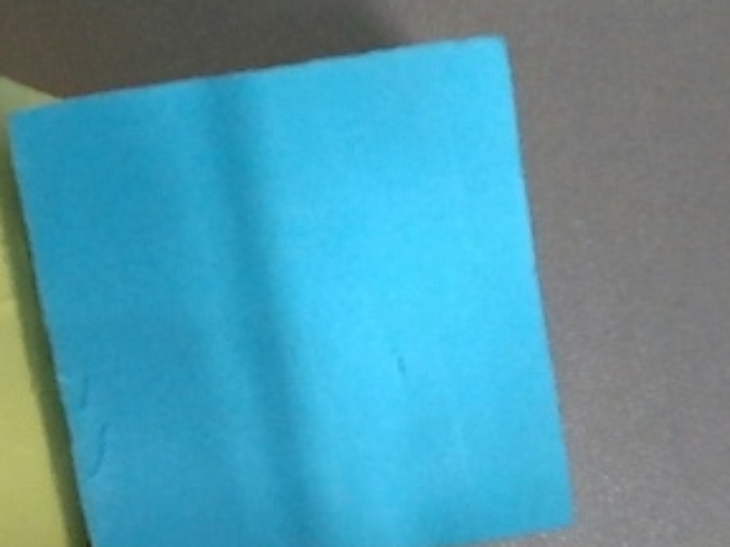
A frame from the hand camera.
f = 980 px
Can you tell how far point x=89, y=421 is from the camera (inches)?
4.6 in

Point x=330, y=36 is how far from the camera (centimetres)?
17.5 cm

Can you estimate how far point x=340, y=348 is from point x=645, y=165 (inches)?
3.4 in

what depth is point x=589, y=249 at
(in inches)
7.1 in

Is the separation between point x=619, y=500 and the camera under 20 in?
yes

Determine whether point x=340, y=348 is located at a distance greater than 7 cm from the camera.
yes

